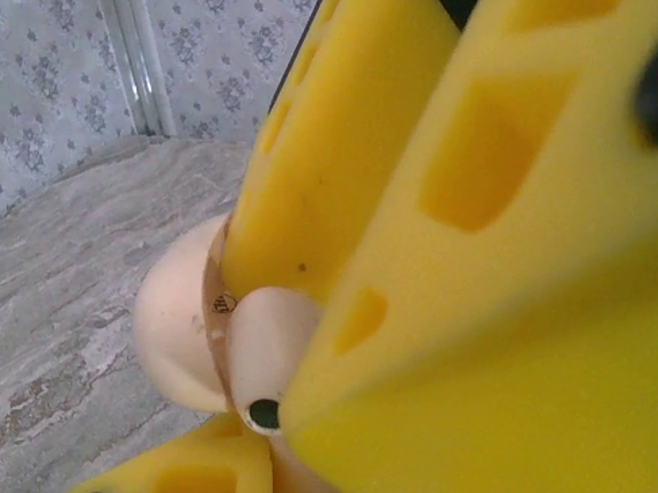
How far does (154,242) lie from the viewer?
475mm

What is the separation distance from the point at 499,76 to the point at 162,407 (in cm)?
32.2

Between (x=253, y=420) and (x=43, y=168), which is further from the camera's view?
(x=43, y=168)

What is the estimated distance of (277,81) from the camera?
0.695 meters

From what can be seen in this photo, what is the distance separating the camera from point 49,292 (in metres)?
0.423

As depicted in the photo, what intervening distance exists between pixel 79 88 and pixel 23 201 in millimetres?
178

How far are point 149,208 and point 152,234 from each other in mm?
52

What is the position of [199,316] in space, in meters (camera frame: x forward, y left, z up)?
(0.065, 0.016, -0.009)

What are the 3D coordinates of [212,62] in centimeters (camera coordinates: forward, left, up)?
(70.9, 15.6, 24.7)

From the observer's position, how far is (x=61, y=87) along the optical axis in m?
0.630

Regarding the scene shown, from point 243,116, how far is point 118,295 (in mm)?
396

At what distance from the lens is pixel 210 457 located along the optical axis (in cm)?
6.8

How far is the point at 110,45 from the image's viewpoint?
2.293 feet

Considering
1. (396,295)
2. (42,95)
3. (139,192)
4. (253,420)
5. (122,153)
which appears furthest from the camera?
(122,153)

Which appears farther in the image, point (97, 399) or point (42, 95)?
point (42, 95)

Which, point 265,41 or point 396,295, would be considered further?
point 265,41

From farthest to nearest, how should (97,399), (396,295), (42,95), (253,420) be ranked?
(42,95) → (97,399) → (253,420) → (396,295)

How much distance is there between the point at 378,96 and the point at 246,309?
0.039 metres

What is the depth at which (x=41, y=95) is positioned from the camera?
1.980 feet

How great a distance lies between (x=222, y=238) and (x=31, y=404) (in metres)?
0.315

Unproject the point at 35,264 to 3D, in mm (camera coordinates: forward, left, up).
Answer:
(459, 256, -15)

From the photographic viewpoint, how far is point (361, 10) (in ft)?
0.258

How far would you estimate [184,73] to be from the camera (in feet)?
2.398
